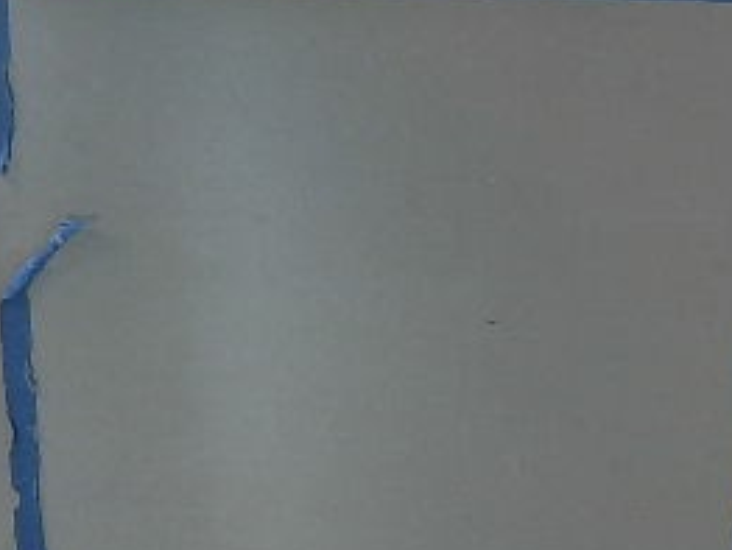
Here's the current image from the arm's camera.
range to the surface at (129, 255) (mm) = 417
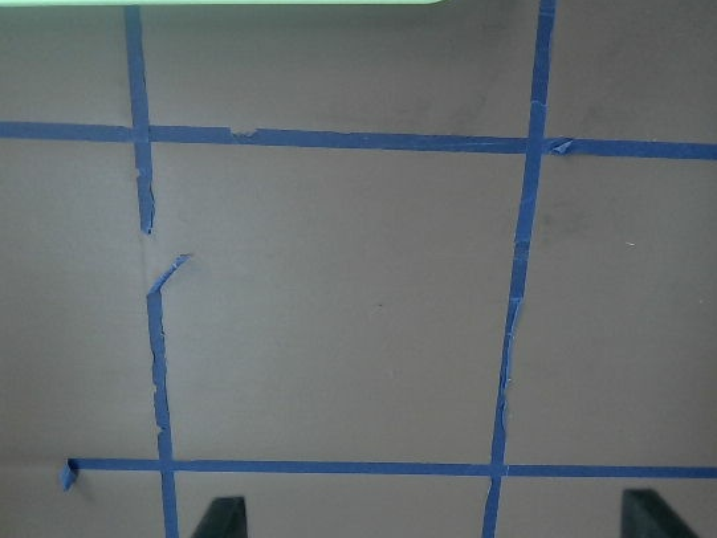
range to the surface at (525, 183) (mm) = 393
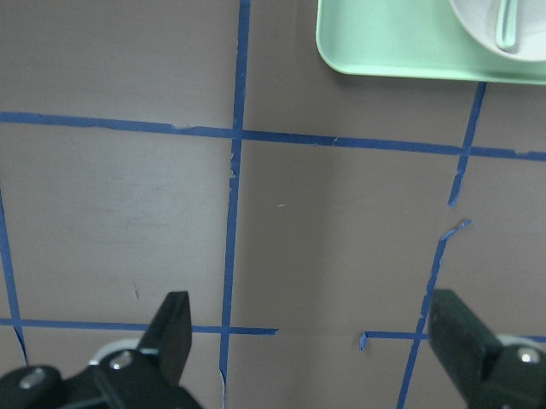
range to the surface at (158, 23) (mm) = 359
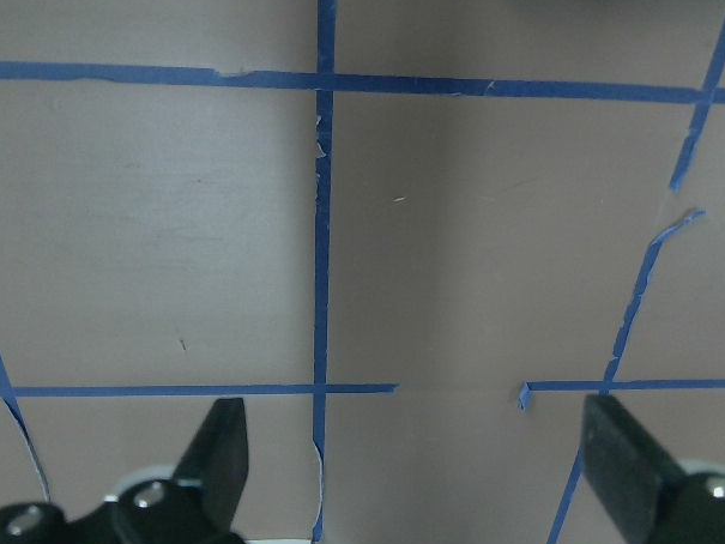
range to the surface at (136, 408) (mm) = 444
